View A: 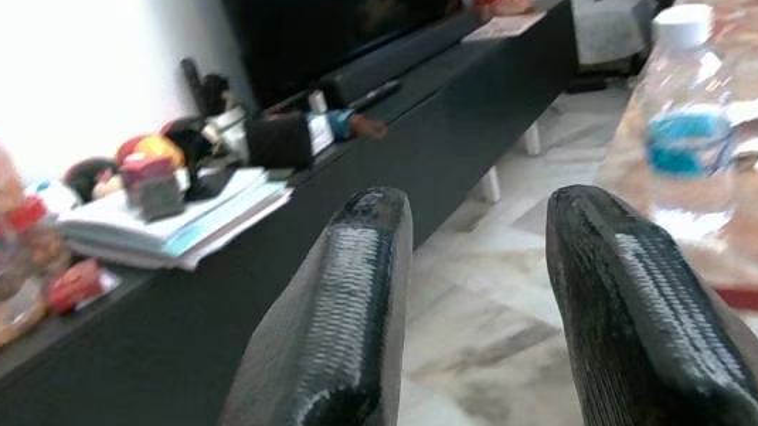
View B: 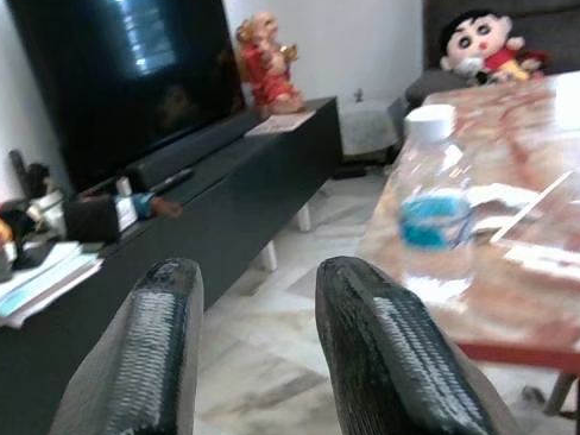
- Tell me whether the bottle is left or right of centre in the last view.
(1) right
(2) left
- (1) right
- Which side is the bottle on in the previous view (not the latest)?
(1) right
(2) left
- (1) right
